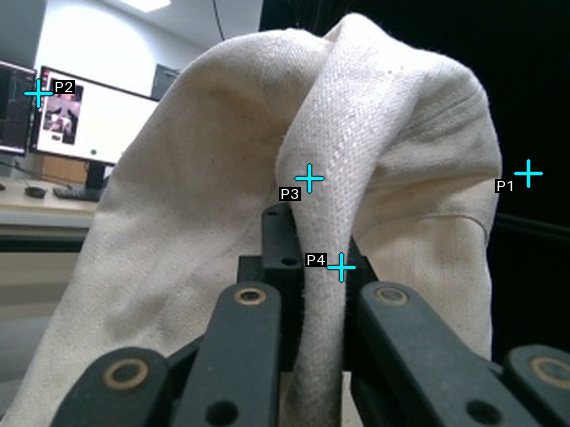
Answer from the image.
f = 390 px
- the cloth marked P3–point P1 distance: 1.184 m.
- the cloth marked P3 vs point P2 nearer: The cloth marked P3.
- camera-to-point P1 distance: 1.079 m.
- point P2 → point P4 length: 1.794 m.
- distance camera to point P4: 0.085 m.
